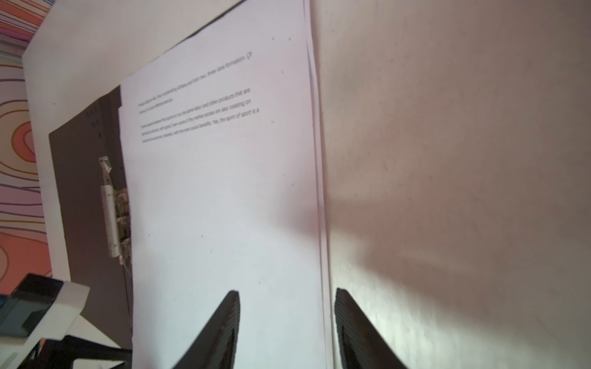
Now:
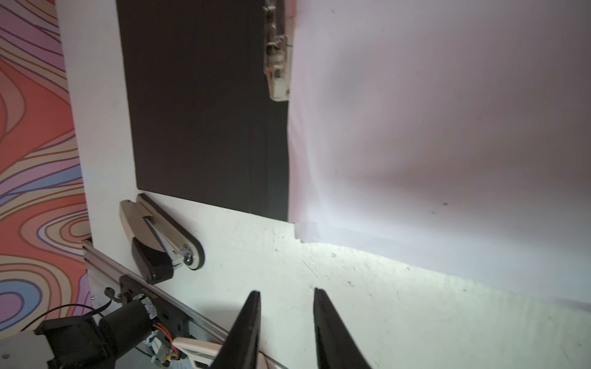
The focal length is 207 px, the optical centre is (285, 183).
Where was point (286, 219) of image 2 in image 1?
out of view
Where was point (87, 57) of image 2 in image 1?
[60, 230]
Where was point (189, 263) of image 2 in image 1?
out of view
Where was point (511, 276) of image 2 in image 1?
out of view
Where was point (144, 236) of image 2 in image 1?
out of view
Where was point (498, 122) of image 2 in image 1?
out of view
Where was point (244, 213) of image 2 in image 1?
out of view
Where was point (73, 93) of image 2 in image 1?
[51, 247]
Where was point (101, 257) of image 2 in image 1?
out of view
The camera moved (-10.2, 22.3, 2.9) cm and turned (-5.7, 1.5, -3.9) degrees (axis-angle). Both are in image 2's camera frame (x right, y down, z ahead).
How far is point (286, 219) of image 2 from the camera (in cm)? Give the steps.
In image 1: out of view, so can't triangulate
Depth by eye ≈ 20.1 cm
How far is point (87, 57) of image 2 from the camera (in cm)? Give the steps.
In image 1: (60, 230)
Lens distortion: small, but non-square pixels can throw off triangulation
Depth by eye ≈ 36.2 cm
